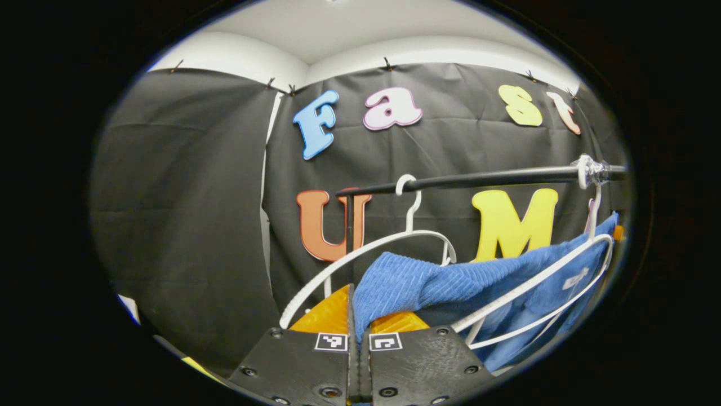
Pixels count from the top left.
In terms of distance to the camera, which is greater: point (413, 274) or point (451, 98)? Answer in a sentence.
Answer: Depth comparison of point (413, 274) and point (451, 98): the farther is point (451, 98).
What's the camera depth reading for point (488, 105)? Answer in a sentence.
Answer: By my estimate, point (488, 105) is 16 inches from the camera.
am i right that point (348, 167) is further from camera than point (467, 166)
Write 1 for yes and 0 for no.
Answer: 1
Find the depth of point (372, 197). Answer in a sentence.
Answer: Measured from the camera, point (372, 197) is 21 inches away.
